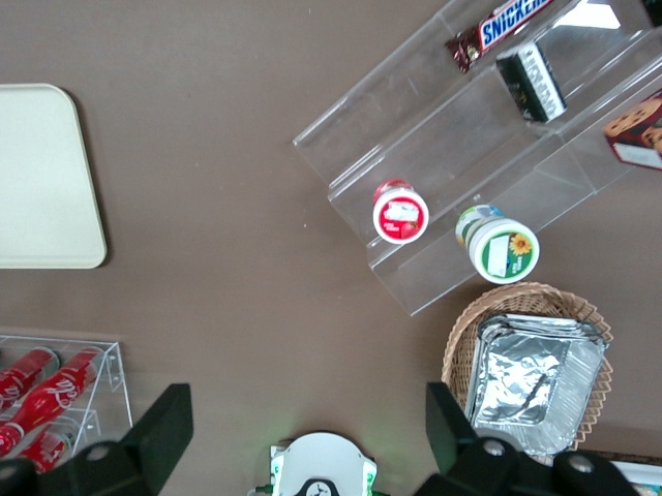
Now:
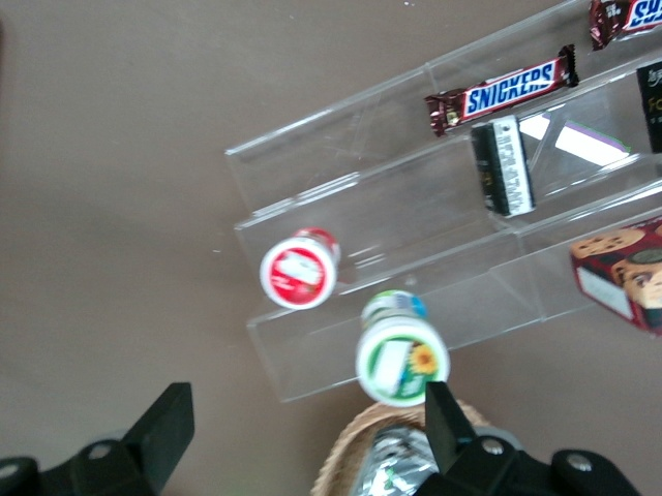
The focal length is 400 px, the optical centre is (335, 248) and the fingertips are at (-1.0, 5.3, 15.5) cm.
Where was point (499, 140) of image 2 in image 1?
[525, 64]
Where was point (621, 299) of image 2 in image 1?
[654, 156]
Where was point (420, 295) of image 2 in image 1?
[490, 203]
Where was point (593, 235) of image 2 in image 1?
[616, 112]
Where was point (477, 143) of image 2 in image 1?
[504, 71]
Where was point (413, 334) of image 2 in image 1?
[508, 229]
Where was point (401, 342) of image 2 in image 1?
[501, 237]
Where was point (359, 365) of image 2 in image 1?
[475, 263]
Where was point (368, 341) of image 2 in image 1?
[478, 244]
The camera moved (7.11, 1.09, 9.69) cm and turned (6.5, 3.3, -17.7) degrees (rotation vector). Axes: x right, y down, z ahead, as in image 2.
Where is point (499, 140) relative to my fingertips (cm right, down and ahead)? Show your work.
Match in image 1: (525, 64)
Lens distortion: small
Corrected for the turn = (525, 64) rotated by (-6.5, -3.3, 17.7) degrees = (529, 178)
Disparity in y = 178 - 140 = 38 px
Pixels from centre = 178 - 248 = -70 px
Depth = (focal length * move down - pixels from centre * move ahead) / disparity = (400 * 1.09 - (-70) * 9.69) / 38 = (436 - (-678.3)) / 38 = 1114.3 / 38 = 29.3 cm
Right of the camera = (x - centre x) * depth / focal length = (499 - 335) * 29.3 / 400 = 12.0 cm
Down from the camera = (y - centre y) * depth / focal length = (140 - 248) * 29.3 / 400 = -7.9 cm
From the fingertips = (right, down, depth) - fingertips = (12.0, -7.9, 29.3) - (-1.0, 5.3, 15.5) = (13.0, -13.2, 13.8) cm
Between the fingers? no
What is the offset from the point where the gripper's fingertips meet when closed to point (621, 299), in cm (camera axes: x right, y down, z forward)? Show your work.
Match in image 1: (654, 156)
Lens distortion: small
Corrected for the turn = (654, 156) rotated by (-6.5, -3.3, 17.7) degrees = (622, 297)
Disparity in y = 297 - 299 = -2 px, too small to triangulate
Depth ~ 24.8 cm
Right of the camera ~ 17.9 cm
Down from the camera ~ 3.2 cm
From the fingertips = (right, down, depth) - fingertips = (17.9, 3.2, 24.8) - (-1.0, 5.3, 15.5) = (18.9, -2.1, 9.3) cm
Between the fingers? no
